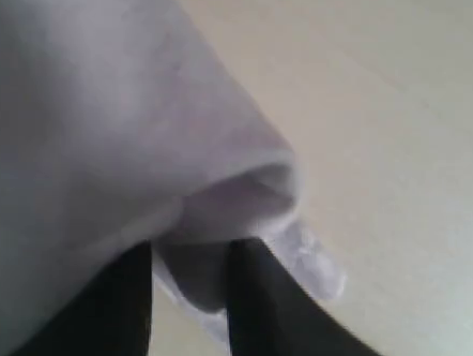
The gripper should point straight at the cloth at pixel (45, 118). How far must it move in each in-plane direction? Use a full sentence.
The planar move that aligns the end effector with the cloth at pixel (45, 118) is 3.1cm to the left and 3.2cm up.
How far does the hand need to go straight ahead to be even with the cloth at pixel (45, 118)? Use a full sentence.
Moving straight along its axis, the tool tip reaches the level of the cloth at pixel (45, 118) after 0.9cm.
